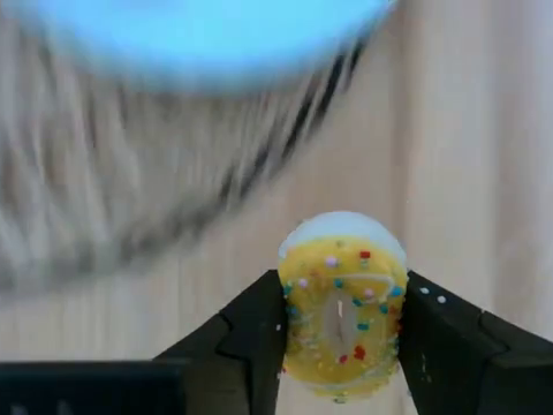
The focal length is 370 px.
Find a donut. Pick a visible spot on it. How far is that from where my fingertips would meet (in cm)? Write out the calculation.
Where the fingertips would meet: pixel (333, 277), depth ≈ 11.0 cm
Donut: pixel (343, 277), depth ≈ 8.6 cm
Ahead = object depth − fingertip depth = 8.6 − 11.0 = -2.4 cm
Right of the fingertips ≈ 0.0 cm
Down from the fingertips ≈ -0.4 cm
Straight-line distance = √(ahead² + right² + down²) = √((-2.4)² + 0.0² + (-0.4)²) = 2.4 cm
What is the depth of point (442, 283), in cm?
16.1
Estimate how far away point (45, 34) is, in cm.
14.2
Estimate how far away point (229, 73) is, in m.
0.147
